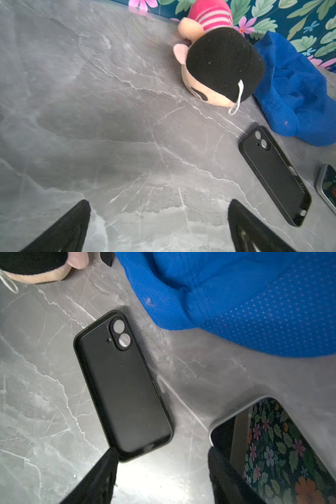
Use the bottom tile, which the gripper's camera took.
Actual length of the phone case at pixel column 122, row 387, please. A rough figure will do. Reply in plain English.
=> 0.15 m end to end.
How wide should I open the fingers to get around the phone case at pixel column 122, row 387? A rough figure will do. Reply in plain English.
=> Best guess: 0.08 m.
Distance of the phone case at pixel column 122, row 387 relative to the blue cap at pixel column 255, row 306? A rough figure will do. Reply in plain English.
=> Roughly 0.15 m.
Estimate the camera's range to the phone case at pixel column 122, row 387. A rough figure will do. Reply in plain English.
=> Its depth is about 0.16 m.
